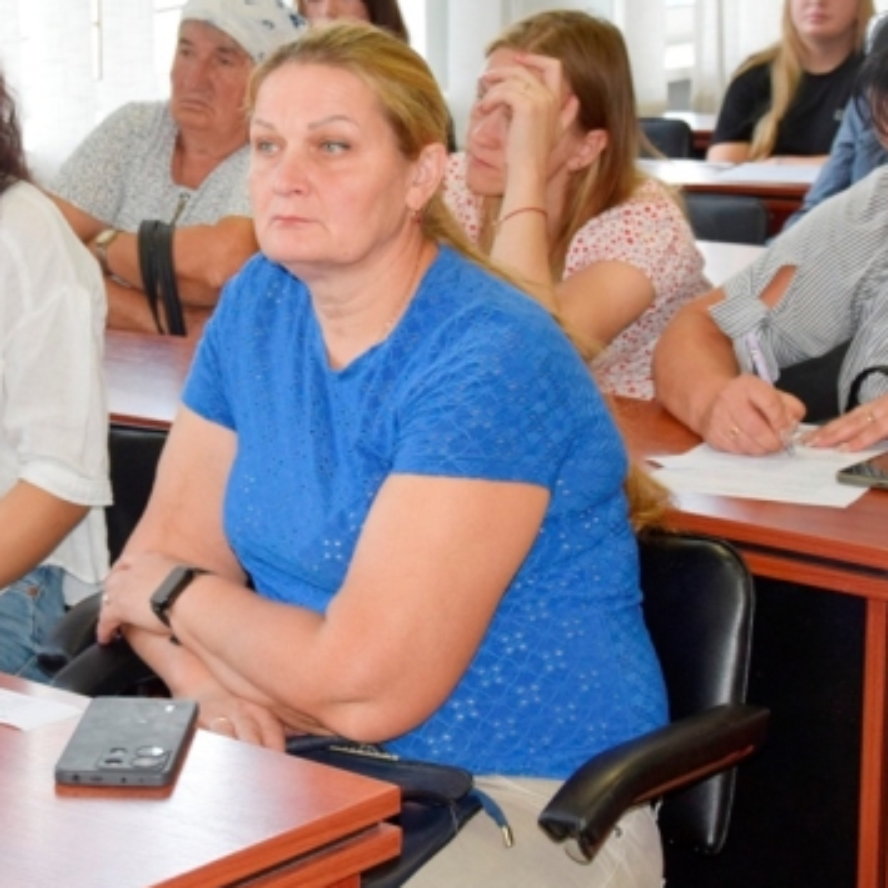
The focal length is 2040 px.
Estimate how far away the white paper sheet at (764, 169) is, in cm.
549.2
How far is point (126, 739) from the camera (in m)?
1.52
